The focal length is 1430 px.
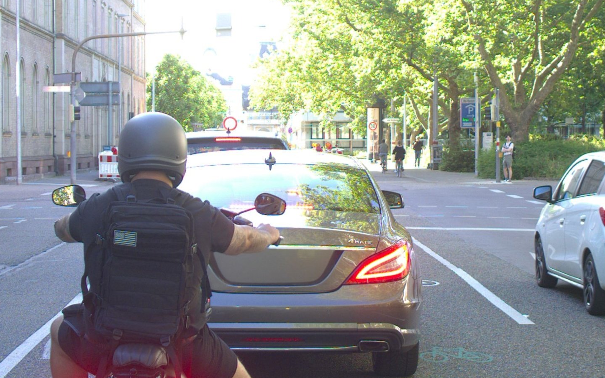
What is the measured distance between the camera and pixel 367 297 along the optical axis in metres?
8.07

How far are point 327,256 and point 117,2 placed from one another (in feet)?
226

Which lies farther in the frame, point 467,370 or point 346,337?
point 467,370

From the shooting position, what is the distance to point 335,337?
26.1ft

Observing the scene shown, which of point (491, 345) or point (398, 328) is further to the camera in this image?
point (491, 345)

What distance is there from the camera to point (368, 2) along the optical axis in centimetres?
7587

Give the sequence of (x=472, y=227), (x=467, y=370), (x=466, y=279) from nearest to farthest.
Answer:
(x=467, y=370)
(x=466, y=279)
(x=472, y=227)

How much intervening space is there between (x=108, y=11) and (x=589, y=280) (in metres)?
61.9

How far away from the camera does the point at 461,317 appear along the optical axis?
489 inches

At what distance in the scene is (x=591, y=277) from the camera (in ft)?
42.6

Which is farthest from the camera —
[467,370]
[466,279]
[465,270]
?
[465,270]

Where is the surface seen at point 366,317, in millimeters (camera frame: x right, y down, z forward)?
(360, 715, 8041)

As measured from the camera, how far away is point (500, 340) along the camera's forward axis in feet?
36.1

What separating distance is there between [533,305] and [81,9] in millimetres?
52088

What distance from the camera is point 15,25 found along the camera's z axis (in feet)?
160

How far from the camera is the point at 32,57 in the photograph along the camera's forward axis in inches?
1915

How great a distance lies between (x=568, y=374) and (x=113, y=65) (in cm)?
6575

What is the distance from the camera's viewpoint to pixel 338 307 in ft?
26.4

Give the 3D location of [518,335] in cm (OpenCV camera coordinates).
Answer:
(169, 114, 1127)

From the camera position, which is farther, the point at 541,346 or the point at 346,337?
the point at 541,346

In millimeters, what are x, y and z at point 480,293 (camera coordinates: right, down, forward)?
(1765, 1035, 14307)

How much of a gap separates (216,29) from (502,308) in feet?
129

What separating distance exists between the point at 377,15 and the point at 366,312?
63388mm
